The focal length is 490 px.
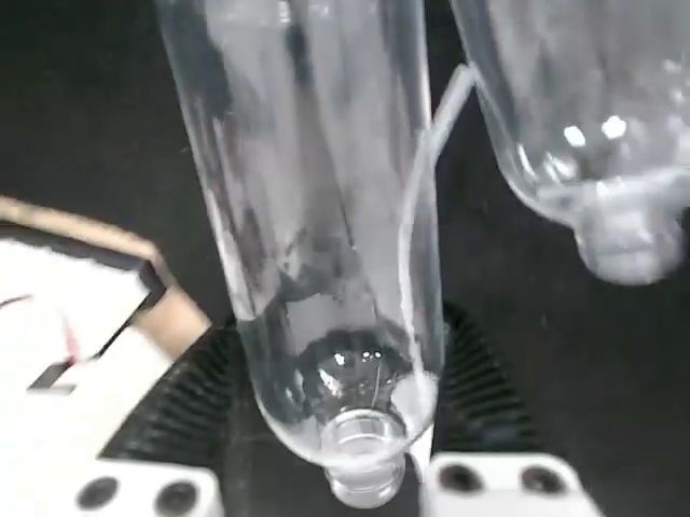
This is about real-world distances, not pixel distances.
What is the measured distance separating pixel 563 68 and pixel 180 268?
0.417 ft

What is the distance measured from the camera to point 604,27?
110 millimetres

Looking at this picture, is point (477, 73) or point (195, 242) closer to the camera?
point (477, 73)

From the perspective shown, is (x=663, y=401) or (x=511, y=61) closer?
(x=511, y=61)

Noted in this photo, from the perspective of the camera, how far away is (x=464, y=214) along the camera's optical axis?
14.0 centimetres

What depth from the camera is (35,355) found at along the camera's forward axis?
6.85 inches

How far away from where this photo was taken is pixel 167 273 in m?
0.167

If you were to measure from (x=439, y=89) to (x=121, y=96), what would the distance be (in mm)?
88

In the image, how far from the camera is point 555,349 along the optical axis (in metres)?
0.161

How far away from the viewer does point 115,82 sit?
137 millimetres

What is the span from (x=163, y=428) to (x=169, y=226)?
0.084 metres

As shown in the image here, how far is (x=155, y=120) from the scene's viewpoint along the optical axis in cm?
14.0

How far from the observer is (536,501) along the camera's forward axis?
0.238 feet

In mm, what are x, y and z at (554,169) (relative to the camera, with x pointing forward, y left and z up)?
(128, -56, 22)

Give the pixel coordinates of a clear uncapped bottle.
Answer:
[325,215]

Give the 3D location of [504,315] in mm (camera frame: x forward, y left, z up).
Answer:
(157, -53, -20)

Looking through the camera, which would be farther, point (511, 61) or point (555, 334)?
point (555, 334)

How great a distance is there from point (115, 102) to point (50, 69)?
2.0 centimetres
